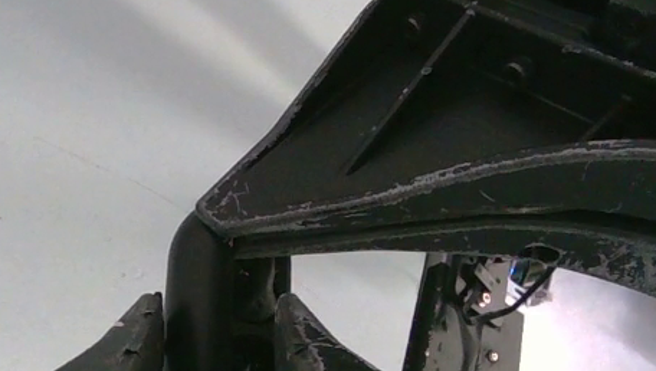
point 52,301 camera range - 368 mm.
point 81,213 depth (from camera) - 403 mm.
distance camera to point 276,13 - 609 mm.
distance point 81,213 to point 276,13 - 300 mm.
farther from lens, point 627,176 or point 49,46 - Point 49,46.
camera-to-point 200,209 distance - 151 mm.
point 110,255 camera depth - 405 mm.
Euclidean point 627,176–point 200,209 - 91 mm.
